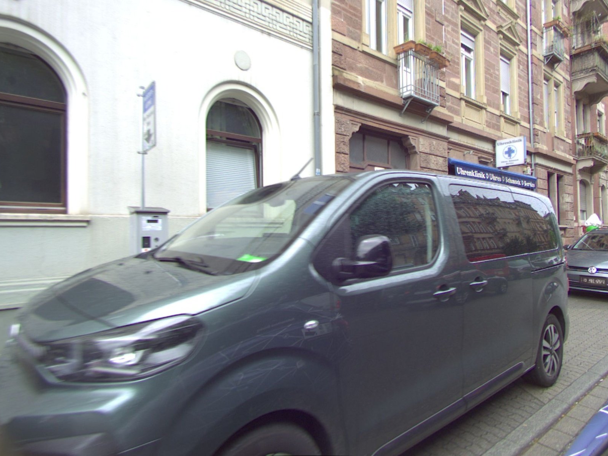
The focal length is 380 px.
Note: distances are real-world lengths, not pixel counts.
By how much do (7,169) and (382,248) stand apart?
24.0 ft

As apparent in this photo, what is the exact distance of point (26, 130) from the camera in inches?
280

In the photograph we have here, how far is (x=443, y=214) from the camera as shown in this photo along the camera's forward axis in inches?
100

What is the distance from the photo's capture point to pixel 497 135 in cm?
1137

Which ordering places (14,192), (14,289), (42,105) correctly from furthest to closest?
(14,192)
(42,105)
(14,289)

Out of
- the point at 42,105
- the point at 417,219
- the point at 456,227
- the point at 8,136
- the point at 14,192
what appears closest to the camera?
the point at 417,219

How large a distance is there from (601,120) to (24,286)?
83.2 ft

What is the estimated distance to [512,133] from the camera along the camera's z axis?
12.3 meters

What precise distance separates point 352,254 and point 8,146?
706cm

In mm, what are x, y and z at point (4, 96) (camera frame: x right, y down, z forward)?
(-3494, -1479, 4441)

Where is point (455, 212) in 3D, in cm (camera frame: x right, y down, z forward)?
(105, -10, 260)

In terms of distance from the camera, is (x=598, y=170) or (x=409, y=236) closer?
(x=409, y=236)

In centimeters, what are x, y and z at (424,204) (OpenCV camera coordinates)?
(85, -16, 265)

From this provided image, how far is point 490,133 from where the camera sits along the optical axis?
11090 mm

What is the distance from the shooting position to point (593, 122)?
18.2 metres

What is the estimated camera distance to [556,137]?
47.8ft

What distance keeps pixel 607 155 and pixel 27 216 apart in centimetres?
2196

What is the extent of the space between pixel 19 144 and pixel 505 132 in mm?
12767

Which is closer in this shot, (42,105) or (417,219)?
(417,219)

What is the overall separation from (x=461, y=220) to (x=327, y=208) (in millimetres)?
1163

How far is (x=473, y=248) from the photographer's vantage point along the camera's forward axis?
265 centimetres

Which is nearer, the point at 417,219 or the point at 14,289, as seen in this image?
the point at 417,219

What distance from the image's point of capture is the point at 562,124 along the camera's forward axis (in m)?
15.3
